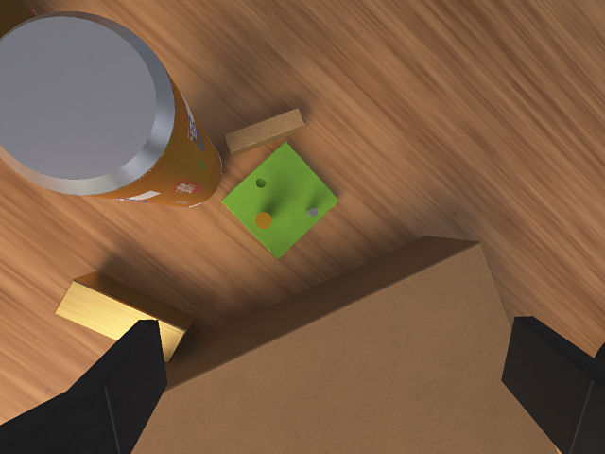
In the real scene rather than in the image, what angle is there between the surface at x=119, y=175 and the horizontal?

45°

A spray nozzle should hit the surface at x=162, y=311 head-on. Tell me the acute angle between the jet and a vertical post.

90°

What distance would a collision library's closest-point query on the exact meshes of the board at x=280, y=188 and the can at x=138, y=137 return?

0.3 in

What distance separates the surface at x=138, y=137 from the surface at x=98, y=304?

5.7 in

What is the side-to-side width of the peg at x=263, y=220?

0.4 in

